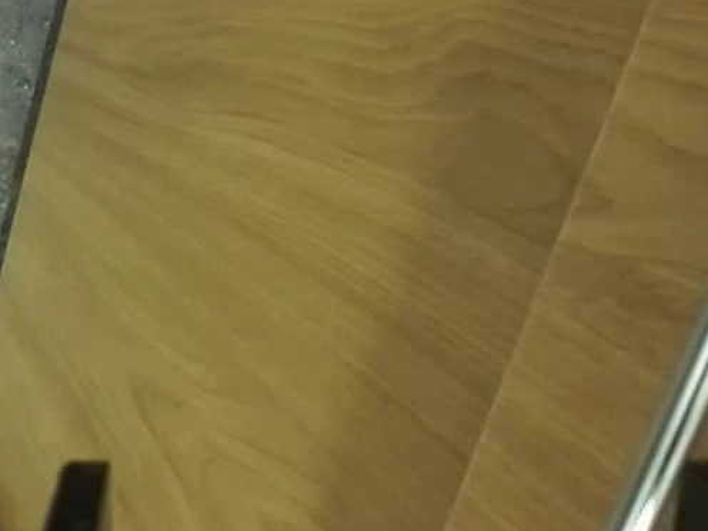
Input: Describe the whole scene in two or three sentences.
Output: A smooth wood-grain surface fills most of the view, with a thin straight seam running diagonally down its right side and a soft shadow across it. A strip of grey, speckled surface shows beyond a dark edge at the upper left, and a shiny metal piece runs along the lower right. Dark, blurry gripper fingertips appear at the two bottom corners.
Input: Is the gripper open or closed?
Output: Open
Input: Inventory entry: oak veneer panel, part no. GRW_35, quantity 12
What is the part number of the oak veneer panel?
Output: GRW_35
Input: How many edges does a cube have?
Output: 12 edges
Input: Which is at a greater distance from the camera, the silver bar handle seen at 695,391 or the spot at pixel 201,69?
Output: spot at pixel 201,69
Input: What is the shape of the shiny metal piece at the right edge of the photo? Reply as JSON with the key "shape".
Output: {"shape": "long, straight bar"}
